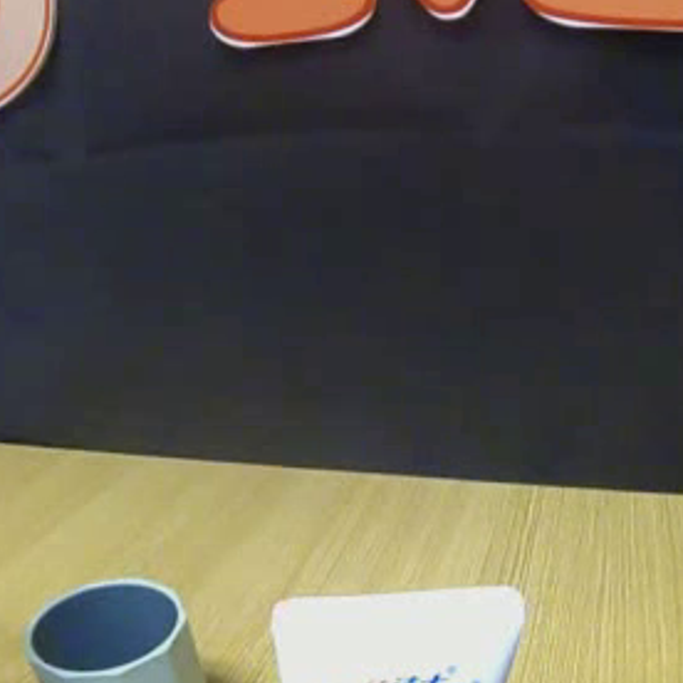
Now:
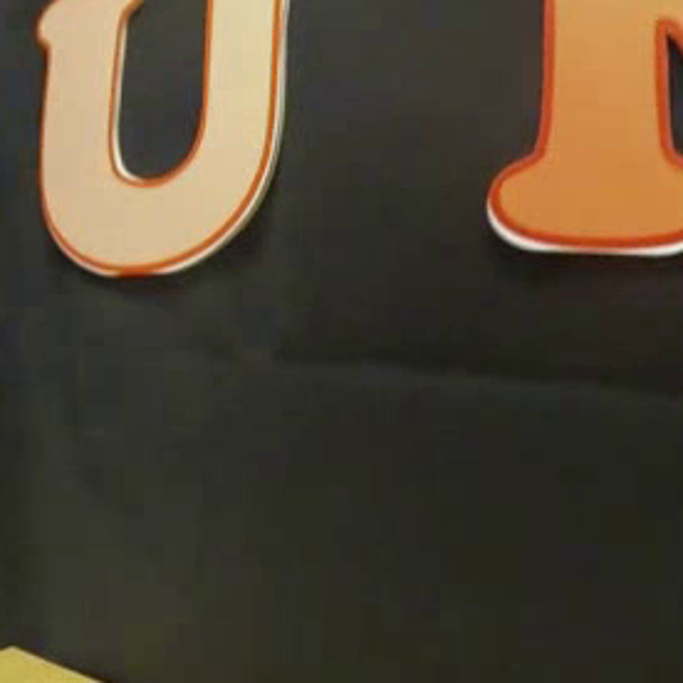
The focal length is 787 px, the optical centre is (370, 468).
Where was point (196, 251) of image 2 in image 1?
[11, 90]
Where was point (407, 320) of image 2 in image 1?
[169, 114]
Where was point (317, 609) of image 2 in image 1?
[156, 340]
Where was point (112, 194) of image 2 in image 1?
out of view
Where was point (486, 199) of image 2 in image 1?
[209, 18]
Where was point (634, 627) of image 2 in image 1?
[379, 310]
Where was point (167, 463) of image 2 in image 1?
[22, 254]
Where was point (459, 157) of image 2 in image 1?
out of view
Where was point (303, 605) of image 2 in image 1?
[144, 339]
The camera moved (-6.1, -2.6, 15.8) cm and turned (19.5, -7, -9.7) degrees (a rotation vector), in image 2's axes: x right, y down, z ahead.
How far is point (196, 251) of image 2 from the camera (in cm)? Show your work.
In image 1: (11, 90)
Lens distortion: too large to triangulate
Depth by eye: about 46.8 cm
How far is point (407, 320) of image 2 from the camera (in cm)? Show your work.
In image 1: (169, 114)
Lens distortion: too large to triangulate
Depth by eye: about 41.3 cm
